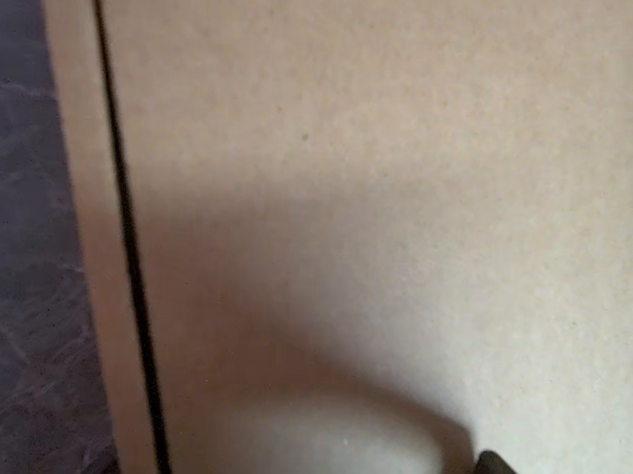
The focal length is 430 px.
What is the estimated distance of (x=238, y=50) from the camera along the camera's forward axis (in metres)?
0.064

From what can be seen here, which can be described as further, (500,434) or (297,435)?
(500,434)

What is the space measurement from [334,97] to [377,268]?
0.097ft

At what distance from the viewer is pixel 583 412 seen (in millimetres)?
114

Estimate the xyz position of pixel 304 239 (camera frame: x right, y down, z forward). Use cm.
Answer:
(-0.2, 0.0, 7.3)

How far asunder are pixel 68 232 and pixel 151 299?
4.4cm

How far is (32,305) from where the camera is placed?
91mm

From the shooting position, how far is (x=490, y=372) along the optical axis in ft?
0.316

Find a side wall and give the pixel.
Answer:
[68,119]

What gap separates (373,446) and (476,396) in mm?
27

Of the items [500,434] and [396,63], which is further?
[500,434]

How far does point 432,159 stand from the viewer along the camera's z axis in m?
0.083

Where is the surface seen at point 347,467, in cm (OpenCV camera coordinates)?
(0.6, 4.1, 8.2)

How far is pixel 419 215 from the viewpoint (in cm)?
8.3

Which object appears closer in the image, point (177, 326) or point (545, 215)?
point (177, 326)

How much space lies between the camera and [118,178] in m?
0.059

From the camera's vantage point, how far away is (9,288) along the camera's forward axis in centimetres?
8.9
